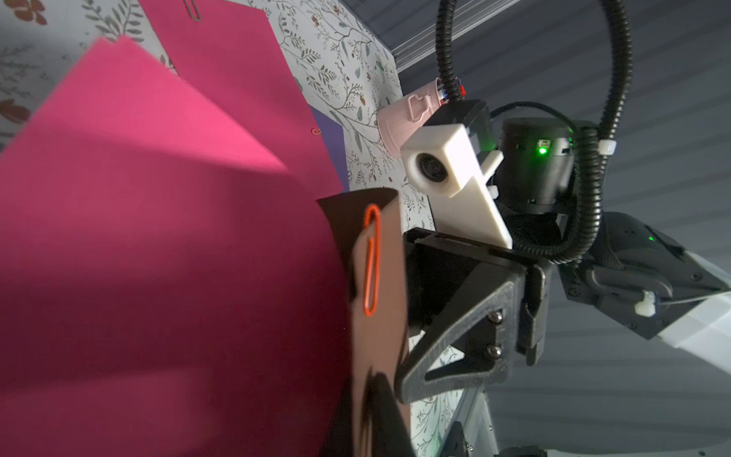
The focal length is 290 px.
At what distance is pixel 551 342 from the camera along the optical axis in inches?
24.81

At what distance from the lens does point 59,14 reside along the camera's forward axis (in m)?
0.170

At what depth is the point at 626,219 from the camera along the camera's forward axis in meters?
0.238

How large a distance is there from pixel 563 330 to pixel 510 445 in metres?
0.290

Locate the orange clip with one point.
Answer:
(371, 260)

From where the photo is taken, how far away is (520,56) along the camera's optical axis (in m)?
0.618

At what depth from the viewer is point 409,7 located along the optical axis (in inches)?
24.00

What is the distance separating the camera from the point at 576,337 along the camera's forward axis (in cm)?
60.6

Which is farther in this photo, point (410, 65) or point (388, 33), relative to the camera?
point (410, 65)

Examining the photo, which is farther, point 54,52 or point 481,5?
point 481,5

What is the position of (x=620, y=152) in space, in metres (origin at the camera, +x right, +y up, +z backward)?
(0.477, 0.134, -0.543)

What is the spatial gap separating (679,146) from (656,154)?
1.18 inches

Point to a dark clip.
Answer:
(191,7)

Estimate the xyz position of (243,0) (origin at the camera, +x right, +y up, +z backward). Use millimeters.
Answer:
(-129, 225, -301)

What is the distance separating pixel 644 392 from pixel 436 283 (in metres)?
0.648

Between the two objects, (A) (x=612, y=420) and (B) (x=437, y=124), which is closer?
(B) (x=437, y=124)

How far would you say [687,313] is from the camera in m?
0.204

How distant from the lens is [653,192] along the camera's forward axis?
1.719 feet

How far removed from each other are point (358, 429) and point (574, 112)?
70.6 centimetres
